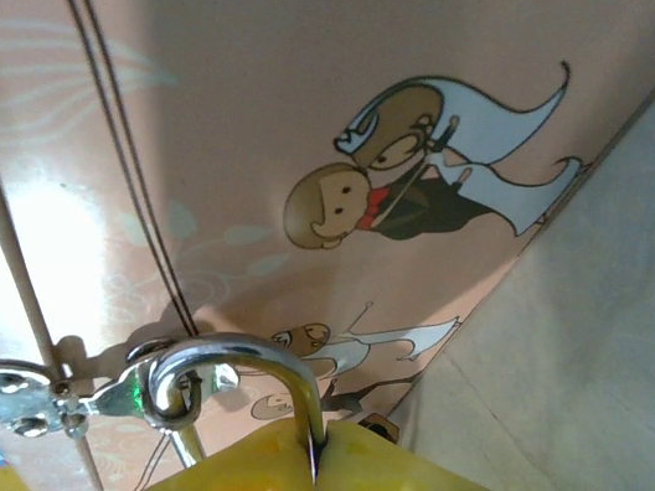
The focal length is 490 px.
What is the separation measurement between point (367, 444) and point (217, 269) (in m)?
0.040

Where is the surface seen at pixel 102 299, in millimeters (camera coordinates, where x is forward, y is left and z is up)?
(63, 30, -7)

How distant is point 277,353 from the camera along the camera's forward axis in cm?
7.3

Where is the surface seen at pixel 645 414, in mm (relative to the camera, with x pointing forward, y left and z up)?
(62, -40, -21)

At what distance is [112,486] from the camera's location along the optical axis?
0.378ft

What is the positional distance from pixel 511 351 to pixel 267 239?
50 millimetres

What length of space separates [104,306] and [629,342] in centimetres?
6.9

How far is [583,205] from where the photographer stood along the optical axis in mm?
70

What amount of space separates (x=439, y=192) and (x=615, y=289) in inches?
1.09

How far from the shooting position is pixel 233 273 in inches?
2.53

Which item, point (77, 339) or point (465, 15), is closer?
point (465, 15)

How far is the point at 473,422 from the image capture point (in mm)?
94

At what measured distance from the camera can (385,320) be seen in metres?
0.084

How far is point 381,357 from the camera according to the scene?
3.83 inches

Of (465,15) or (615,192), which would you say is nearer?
(465,15)

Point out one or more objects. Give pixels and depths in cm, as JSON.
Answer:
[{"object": "padlock", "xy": [241, 357], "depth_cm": 7.1}]

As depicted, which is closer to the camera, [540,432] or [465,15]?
[465,15]

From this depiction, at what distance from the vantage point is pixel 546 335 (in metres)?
0.077
